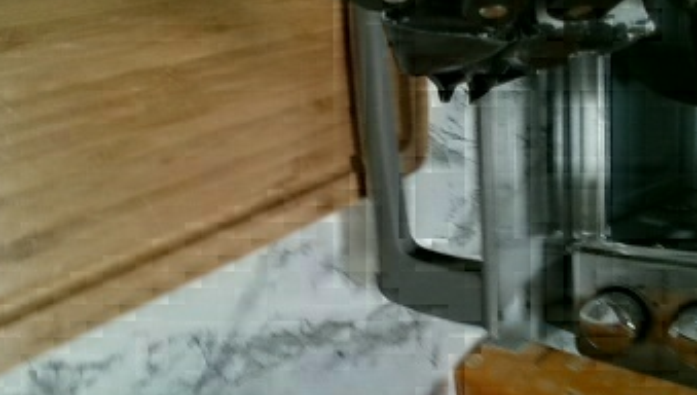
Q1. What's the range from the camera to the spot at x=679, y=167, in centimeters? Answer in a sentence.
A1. The spot at x=679, y=167 lies at roughly 54.5cm from the camera.

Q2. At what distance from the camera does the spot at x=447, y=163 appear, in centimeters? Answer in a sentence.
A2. The spot at x=447, y=163 lies at roughly 39.3cm from the camera.

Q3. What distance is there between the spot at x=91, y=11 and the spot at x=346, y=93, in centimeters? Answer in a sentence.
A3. The direct distance between the spot at x=91, y=11 and the spot at x=346, y=93 works out to 12.3cm.

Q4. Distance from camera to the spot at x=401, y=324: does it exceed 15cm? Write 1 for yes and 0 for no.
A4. 1

